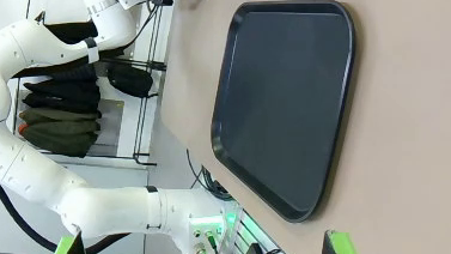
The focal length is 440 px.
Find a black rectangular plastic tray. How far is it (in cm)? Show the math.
Position in the image: (288, 56)
Opposite edges: (262, 198), (299, 2)
Apparent span = sqrt((299 - 262)**2 + (198 - 2)**2) = 199 px
Physical span ~ 26.4 cm
Depth = focal length * physical span / apparent span = 440 * 26.4 / 199 = 58.4 cm
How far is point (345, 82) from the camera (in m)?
0.432
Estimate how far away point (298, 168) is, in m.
0.519
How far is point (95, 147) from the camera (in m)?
4.470
